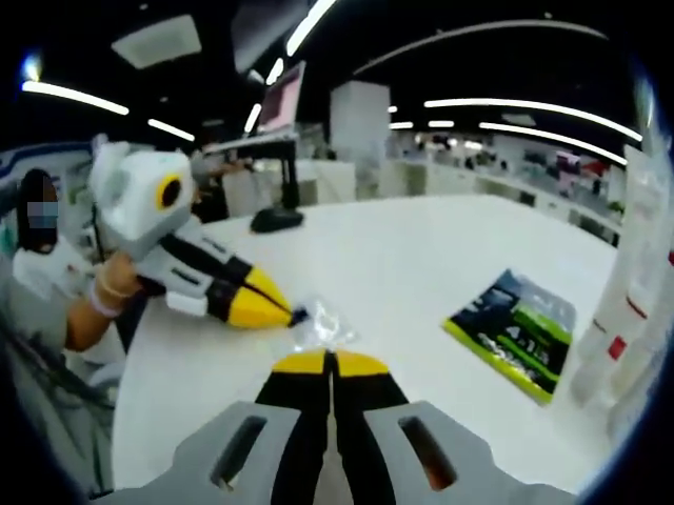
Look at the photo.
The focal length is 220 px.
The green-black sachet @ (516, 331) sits 5.6 inches from the camera.
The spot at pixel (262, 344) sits 6.2 inches from the camera.
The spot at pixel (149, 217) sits 4.5 inches from the camera.
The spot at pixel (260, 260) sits 11.2 inches from the camera.
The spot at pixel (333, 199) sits 80.4 inches from the camera.
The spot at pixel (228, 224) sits 16.8 inches from the camera.
